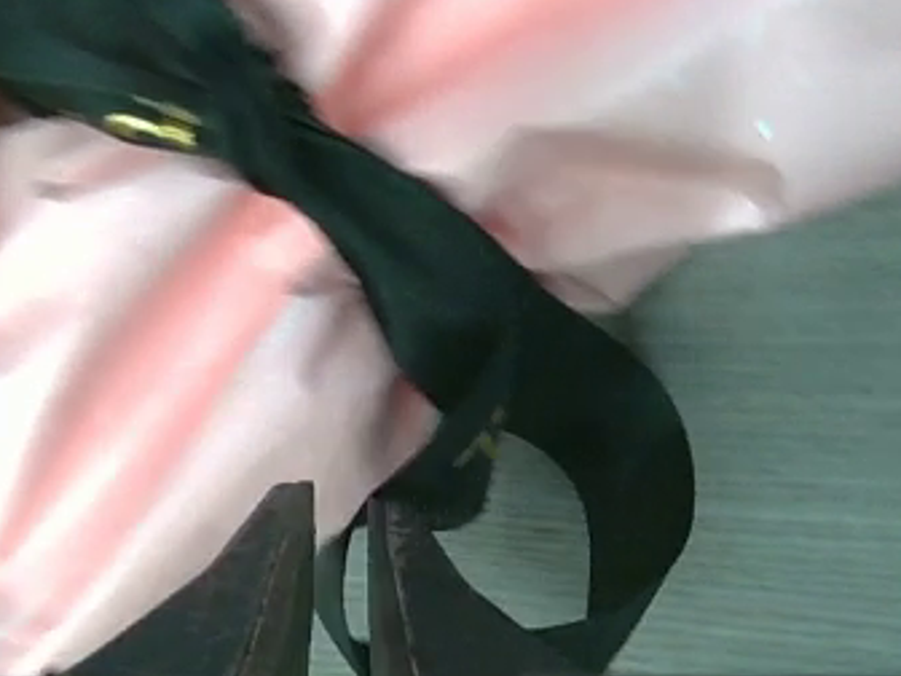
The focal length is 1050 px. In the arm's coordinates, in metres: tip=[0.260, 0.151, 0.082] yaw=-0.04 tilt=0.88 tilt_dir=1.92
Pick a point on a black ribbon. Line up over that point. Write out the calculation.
Black ribbon: at (379, 274)
Where the gripper would land: (471, 462)
Gap right in the image ≈ 0.003 m
Gap up in the image ≈ 0.034 m
Image right, in the arm's axes = (cos(yaw), sin(yaw)) = (cos(-0.04), sin(-0.04)) = (0.999, -0.040)
Image up, in the arm's axes = (-sin(yaw), cos(yaw)) = (0.040, 0.999)
Move = gap right * image right + gap up * image up = 0.003 * (0.999, -0.040) + 0.034 * (0.040, 0.999) = (0.004, 0.034) m
New position = tip + move = (0.260, 0.151) + (0.004, 0.034) = (0.264, 0.185) m
Length of the move = sqrt(0.004^2 + 0.034^2) = 0.034 m
Lined up already (within 0.02 m)? 0.034 >= 0.02, so no
